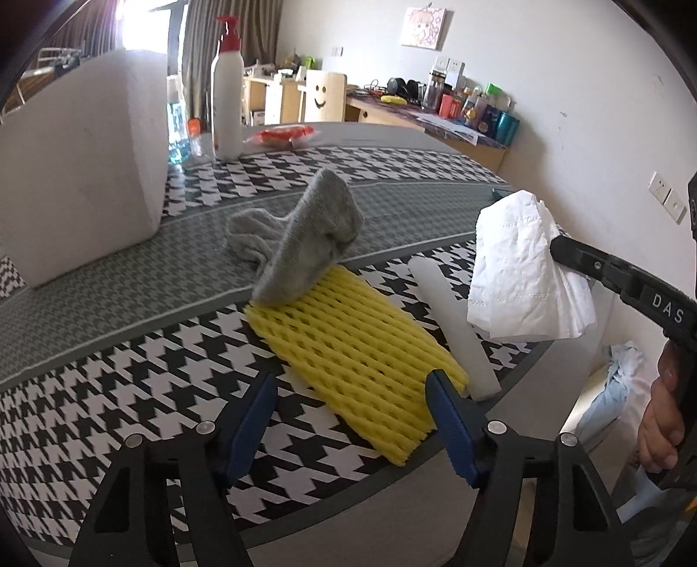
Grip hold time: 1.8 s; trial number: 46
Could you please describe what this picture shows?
A table with a black-and-white patterned cover holds a yellow foam net, a crumpled grey cloth and a white stick, while a hand-held grabber holds a white tissue-like item to the right and a cluttered desk stands behind.

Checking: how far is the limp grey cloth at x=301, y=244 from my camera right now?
0.126 m

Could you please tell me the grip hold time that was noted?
The grip hold time was 1.8 s.

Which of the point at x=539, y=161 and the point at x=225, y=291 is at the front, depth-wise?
The point at x=225, y=291

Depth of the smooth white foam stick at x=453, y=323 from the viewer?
0.157 m

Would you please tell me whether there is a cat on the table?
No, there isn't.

